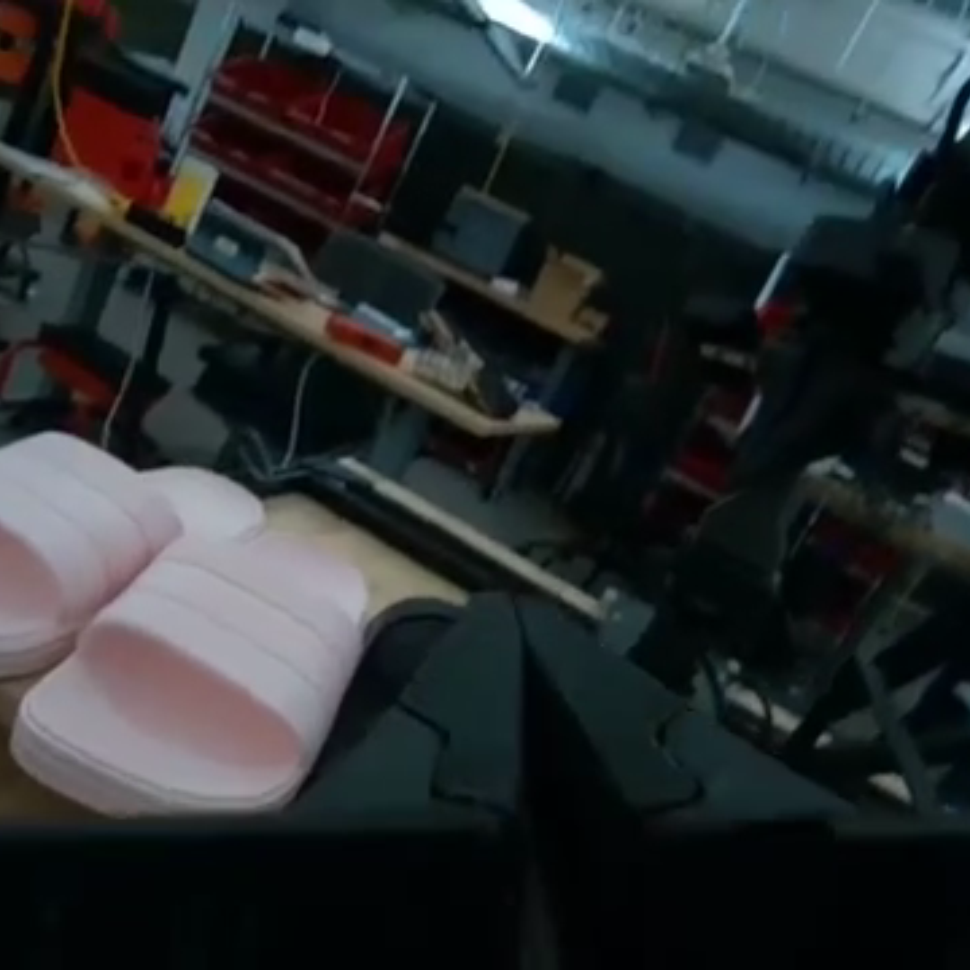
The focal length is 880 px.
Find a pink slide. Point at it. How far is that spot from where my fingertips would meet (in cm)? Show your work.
Where the fingertips would meet: pixel (515, 646), depth ≈ 11.0 cm
Pink slide: pixel (173, 723), depth ≈ 31.0 cm
Ahead = object depth − fingertip depth = 31.0 − 11.0 = 20.0 cm
Right of the fingertips ≈ -10.3 cm
Down from the fingertips ≈ 6.3 cm
Straight-line distance = √(ahead² + right² + down²) = √(20.0² + (-10.3)² + 6.3²) = 23.4 cm
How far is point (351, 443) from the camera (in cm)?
288.1
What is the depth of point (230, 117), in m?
5.140
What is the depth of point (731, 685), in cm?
82.1
